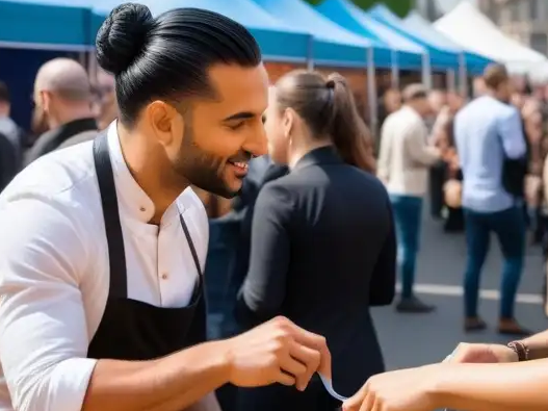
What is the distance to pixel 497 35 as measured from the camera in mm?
28261

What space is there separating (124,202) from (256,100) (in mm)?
321

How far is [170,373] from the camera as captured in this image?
70.8 inches

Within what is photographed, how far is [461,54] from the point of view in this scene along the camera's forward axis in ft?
80.4

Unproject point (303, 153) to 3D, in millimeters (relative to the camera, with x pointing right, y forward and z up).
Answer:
(115, 4143, 204)

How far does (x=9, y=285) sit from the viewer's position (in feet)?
6.14

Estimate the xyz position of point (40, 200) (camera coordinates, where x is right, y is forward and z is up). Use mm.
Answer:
(-422, 1948, 9)

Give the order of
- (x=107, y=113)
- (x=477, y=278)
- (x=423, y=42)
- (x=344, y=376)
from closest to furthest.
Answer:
(x=344, y=376) < (x=107, y=113) < (x=477, y=278) < (x=423, y=42)

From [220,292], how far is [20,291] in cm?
414

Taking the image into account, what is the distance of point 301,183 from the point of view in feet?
12.9

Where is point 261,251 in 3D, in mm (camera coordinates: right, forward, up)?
(-45, 3886, -169)

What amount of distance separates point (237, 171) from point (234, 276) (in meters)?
2.64

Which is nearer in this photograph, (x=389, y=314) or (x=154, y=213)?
(x=154, y=213)

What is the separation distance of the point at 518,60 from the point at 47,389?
28.2 meters

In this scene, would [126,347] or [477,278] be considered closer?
[126,347]

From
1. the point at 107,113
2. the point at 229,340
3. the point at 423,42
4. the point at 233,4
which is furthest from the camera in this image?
the point at 423,42

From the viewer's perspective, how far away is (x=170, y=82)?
2009 millimetres

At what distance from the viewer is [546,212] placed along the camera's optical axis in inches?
329

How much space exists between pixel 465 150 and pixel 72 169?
696 cm

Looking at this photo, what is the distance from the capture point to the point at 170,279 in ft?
7.03

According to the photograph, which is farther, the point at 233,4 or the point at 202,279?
the point at 233,4

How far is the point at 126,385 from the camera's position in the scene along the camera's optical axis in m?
1.79

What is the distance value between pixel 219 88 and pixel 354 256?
2.01 meters
